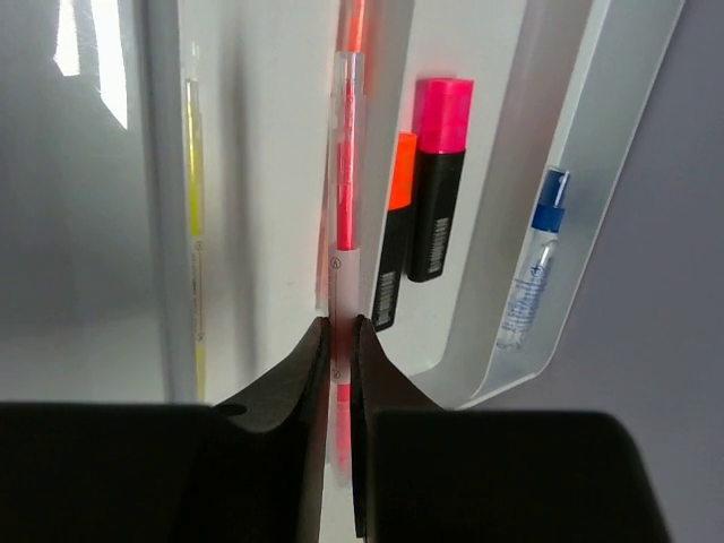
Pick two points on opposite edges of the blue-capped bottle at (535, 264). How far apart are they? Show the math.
True size ≈ 13.0 cm
Edges: (509, 349), (564, 170)
Size in pixels = √((564 − 509)² + (349 − 170)²) = 187 px
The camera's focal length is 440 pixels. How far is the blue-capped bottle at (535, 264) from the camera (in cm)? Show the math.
Depth = focal length × true size ÷ size in pixels = 440 × 13.0 ÷ 187 = 30.6 cm
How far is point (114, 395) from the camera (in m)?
0.180
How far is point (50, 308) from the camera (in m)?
0.152
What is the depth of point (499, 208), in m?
0.258
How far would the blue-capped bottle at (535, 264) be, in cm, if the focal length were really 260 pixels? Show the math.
Depth = focal length × true size ÷ size in pixels = 260 × 13.0 ÷ 187 = 18.1 cm
